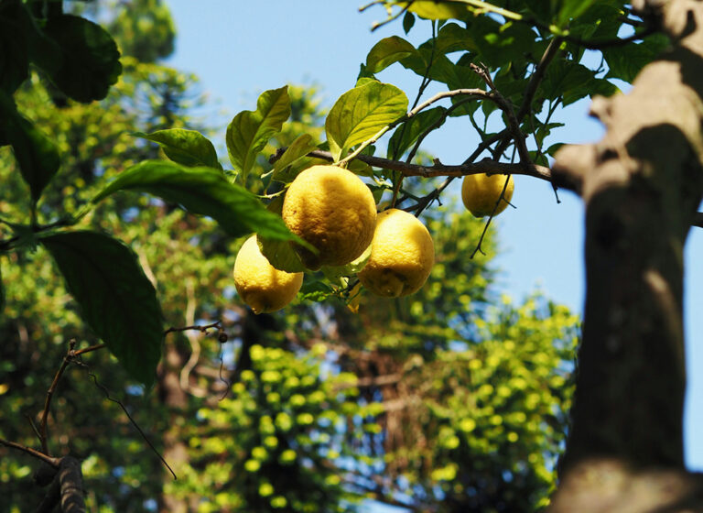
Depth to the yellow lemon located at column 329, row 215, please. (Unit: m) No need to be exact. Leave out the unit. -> 0.82
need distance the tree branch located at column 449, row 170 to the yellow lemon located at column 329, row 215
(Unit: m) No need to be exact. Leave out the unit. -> 0.11
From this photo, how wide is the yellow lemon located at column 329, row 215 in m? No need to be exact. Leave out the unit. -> 0.08
